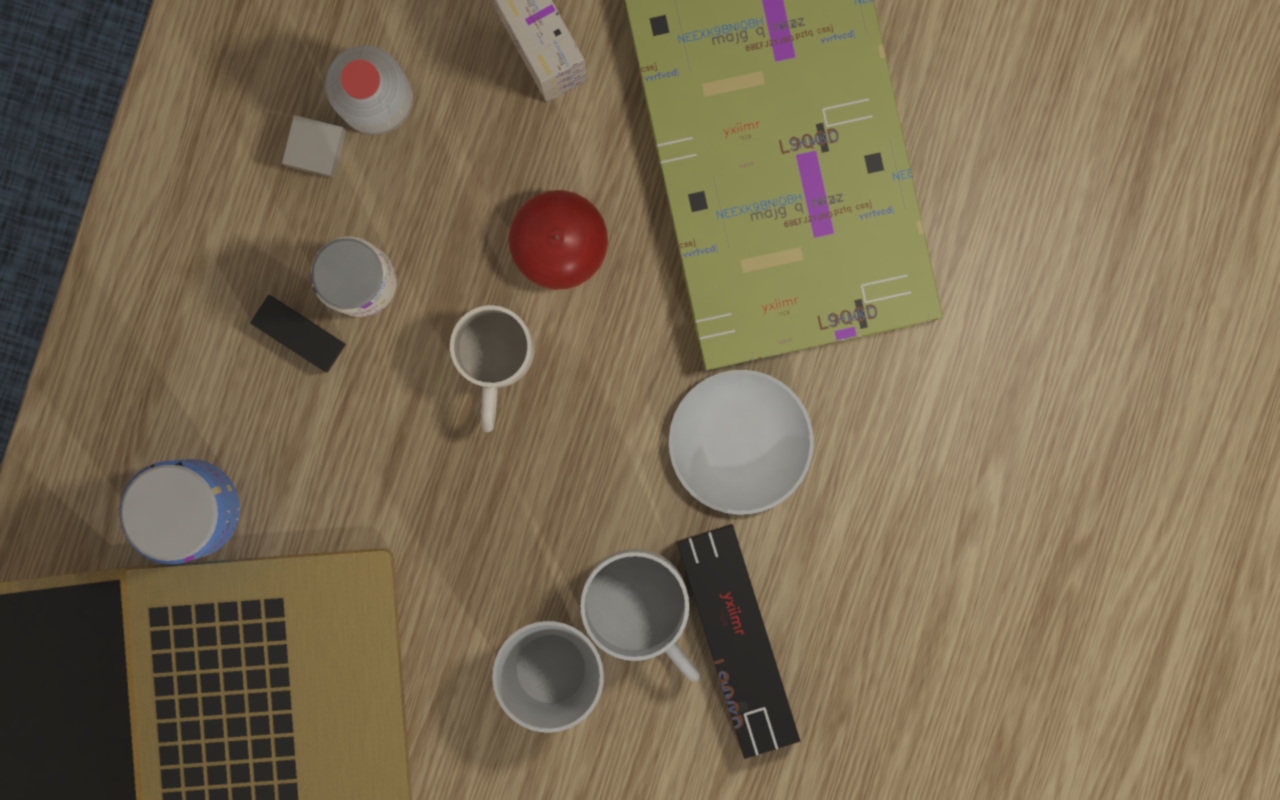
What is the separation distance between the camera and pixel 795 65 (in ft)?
9.606

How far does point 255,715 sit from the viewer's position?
297.0cm

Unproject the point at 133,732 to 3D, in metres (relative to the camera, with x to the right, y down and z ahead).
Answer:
(-0.415, 0.272, 2.964)

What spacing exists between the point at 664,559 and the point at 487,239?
0.996 ft

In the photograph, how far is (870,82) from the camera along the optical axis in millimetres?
2928

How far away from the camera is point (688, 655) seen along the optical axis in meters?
2.982

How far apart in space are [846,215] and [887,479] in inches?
8.86

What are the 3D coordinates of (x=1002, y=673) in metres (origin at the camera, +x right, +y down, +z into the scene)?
(0.299, 0.225, 2.982)

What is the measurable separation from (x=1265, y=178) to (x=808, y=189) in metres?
0.384

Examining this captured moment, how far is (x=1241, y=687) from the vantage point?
117.39 inches

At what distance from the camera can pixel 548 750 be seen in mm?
2982

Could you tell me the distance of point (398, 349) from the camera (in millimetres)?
2984

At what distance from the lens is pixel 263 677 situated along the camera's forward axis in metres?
2.969

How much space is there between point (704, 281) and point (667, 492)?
7.22 inches

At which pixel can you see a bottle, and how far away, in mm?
(369, 90), 2822 mm

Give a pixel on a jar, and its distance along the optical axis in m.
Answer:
(179, 510), 2.836 m
